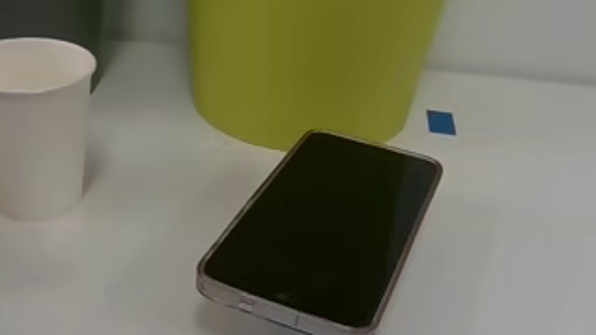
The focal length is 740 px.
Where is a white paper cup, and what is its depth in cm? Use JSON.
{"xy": [30, 116], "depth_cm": 36.1}
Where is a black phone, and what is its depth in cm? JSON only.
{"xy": [329, 238], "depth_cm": 33.8}
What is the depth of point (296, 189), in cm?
37.1
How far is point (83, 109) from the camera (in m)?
0.384
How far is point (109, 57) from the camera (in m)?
0.613
